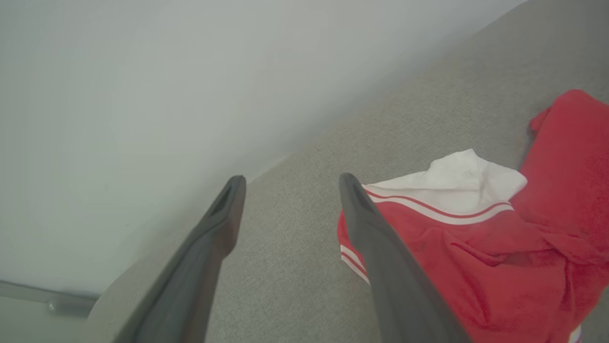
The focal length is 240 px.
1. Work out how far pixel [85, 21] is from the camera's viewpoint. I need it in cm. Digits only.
29.4
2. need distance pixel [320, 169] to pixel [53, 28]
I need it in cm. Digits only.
40.8
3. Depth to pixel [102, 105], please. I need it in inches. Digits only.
14.3
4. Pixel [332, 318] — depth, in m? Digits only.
0.233
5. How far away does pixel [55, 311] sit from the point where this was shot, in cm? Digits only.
53.2
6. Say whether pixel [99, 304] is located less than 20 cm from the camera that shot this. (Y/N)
N
